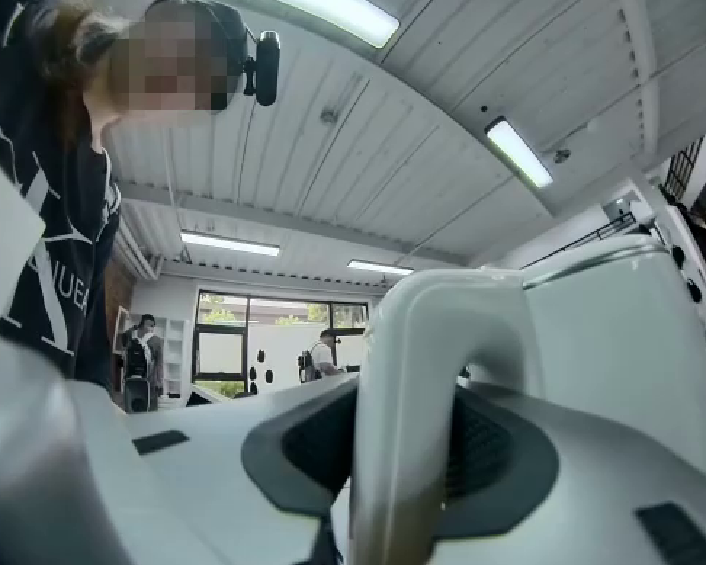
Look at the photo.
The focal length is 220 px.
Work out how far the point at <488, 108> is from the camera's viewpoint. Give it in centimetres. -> 130.4 centimetres
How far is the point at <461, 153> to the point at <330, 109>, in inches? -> 51.8 inches
